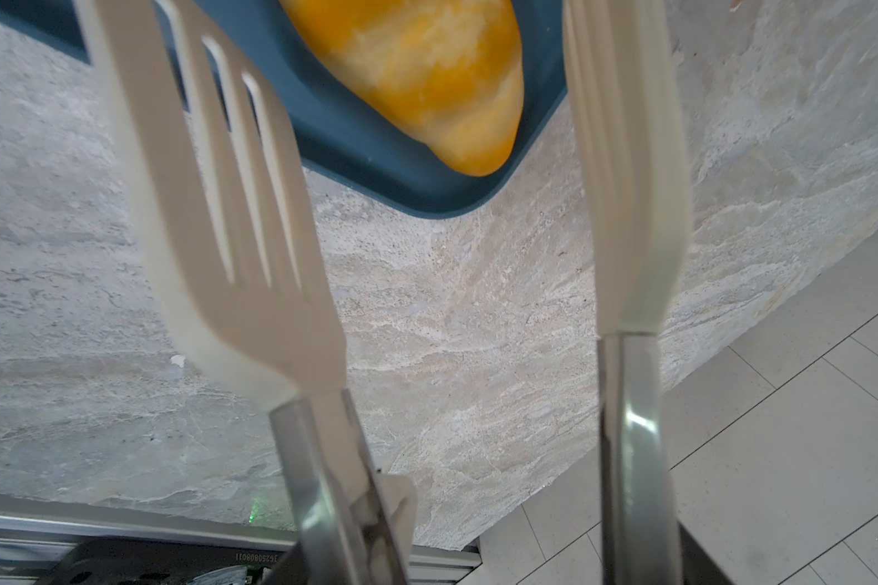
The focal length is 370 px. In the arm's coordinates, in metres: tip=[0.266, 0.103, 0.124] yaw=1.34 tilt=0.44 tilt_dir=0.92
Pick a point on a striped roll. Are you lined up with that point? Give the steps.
Striped roll: pixel (412, 35)
Going straight down, the gripper lands at: (387, 249)
Error right in the picture: about 0.011 m
Error up in the picture: about 0.086 m
Picture right, in the arm's axes = (cos(yaw), sin(yaw)) = (cos(1.34), sin(1.34)) = (0.229, 0.973)
Picture up, in the arm's axes = (-sin(yaw), cos(yaw)) = (-0.973, 0.229)
Move = error right * picture right + error up * picture up = 0.011 * (0.229, 0.973) + 0.086 * (-0.973, 0.229) = (-0.081, 0.030) m
Target = tip + move = (0.266, 0.103) + (-0.081, 0.030) = (0.185, 0.133) m
Distance to move = sqrt((-0.081)^2 + 0.030^2) = 0.086 m
Lined up (within 0.02 m)? 0.086 >= 0.02, so no
